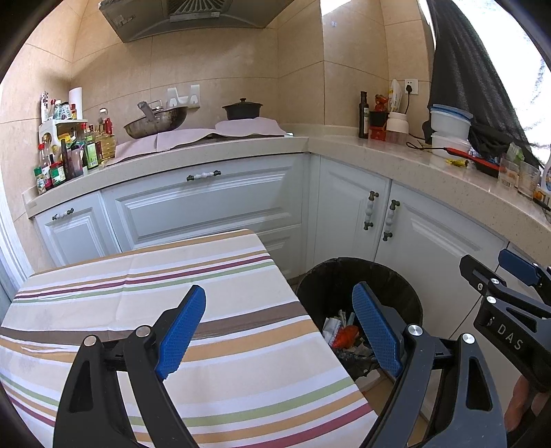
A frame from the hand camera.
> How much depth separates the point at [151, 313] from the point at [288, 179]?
roughly 548 mm
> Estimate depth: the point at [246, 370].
roughly 202 mm
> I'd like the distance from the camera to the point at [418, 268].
roughly 449 mm
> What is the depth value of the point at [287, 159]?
roughly 771 mm
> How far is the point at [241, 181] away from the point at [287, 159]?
roughly 193 mm
